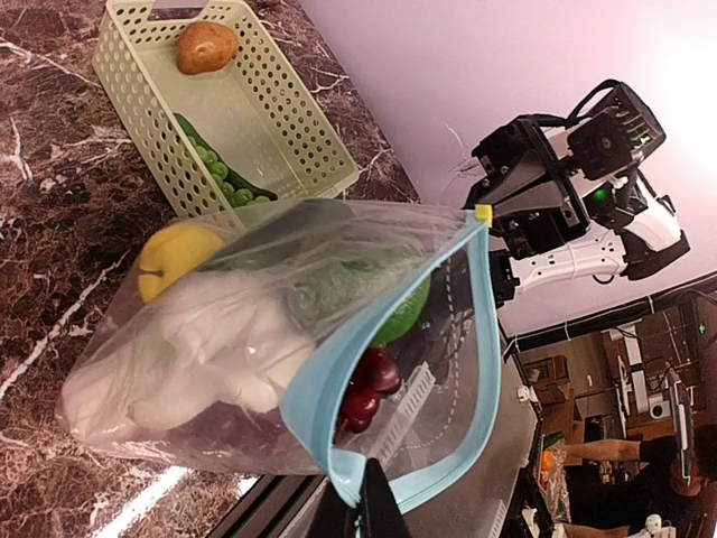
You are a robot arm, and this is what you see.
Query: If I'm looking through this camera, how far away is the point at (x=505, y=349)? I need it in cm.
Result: about 82.7 cm
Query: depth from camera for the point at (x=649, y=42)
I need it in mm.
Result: about 455 mm
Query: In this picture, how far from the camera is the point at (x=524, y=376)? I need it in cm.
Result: about 88.0 cm
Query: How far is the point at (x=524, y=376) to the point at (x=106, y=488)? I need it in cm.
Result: about 91.7 cm
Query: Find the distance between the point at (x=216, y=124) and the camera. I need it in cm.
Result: about 41.7 cm
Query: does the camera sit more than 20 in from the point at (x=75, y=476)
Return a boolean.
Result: false
